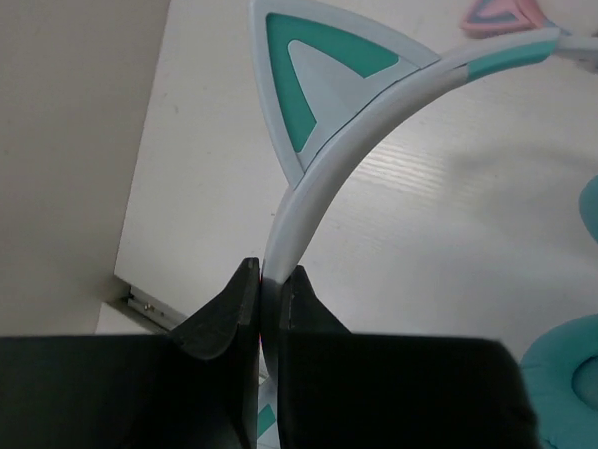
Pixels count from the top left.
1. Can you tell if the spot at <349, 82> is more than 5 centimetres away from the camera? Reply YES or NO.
YES
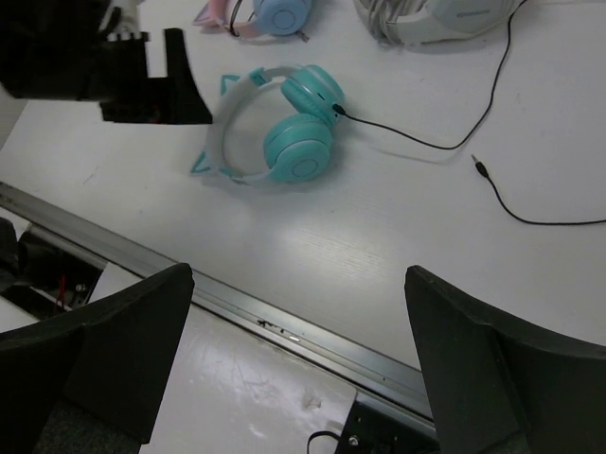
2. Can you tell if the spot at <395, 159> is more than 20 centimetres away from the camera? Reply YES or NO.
YES
